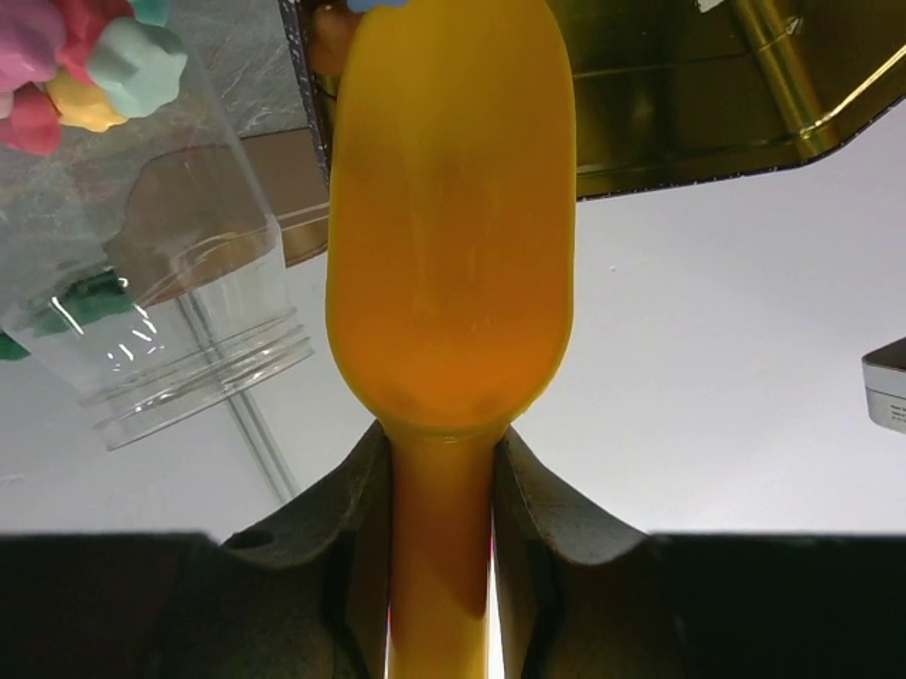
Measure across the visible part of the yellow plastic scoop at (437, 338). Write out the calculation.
Real size ≈ 4.9 cm
Edges: (330, 335), (566, 342)
Apparent size = √((566 - 330)² + (342 - 335)²) = 236 px
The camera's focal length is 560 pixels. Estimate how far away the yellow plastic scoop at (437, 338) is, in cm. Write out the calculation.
Depth = focal length × real size / apparent size = 560 × 4.9 / 236 = 11.6 cm
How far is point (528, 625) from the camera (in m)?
0.071
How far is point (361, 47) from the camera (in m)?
0.115
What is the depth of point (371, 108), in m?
0.114
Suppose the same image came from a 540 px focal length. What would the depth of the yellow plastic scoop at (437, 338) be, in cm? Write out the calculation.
Depth = focal length × real size / apparent size = 540 × 4.9 / 236 = 11.2 cm
